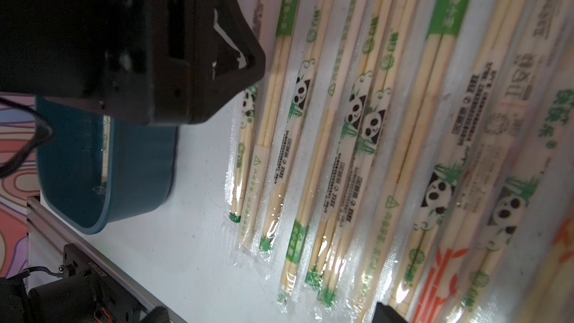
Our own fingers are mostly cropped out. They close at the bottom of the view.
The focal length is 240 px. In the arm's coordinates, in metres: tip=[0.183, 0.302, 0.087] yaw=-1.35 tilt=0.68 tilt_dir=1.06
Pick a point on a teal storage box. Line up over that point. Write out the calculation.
Teal storage box: at (90, 203)
Spot straight below the gripper: (335, 264)
Offset right in the picture ≈ -0.257 m
Offset up in the picture ≈ 0.025 m
Picture right, in the arm's axes = (cos(yaw), sin(yaw)) = (cos(-1.35), sin(-1.35)) = (0.219, -0.976)
Picture up, in the arm's axes = (-sin(yaw), cos(yaw)) = (0.976, 0.219)
Move = offset right * picture right + offset up * picture up = -0.257 * (0.219, -0.976) + 0.025 * (0.976, 0.219) = (-0.032, 0.256) m
New position = tip + move = (0.183, 0.302) + (-0.032, 0.256) = (0.151, 0.558) m
Distance to move = sqrt((-0.032)^2 + 0.256^2) = 0.258 m
Lined up before the move (within 0.02 m)? 0.258 >= 0.02, so no
